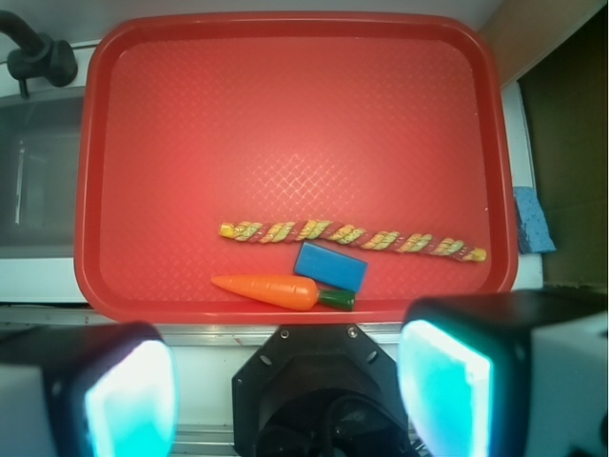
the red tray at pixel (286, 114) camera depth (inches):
12.2
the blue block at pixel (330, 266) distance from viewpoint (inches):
11.1
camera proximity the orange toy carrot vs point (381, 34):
orange toy carrot
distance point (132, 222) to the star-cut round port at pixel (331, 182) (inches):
star-cut round port not found
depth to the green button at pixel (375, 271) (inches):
not visible
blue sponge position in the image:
(534, 220)
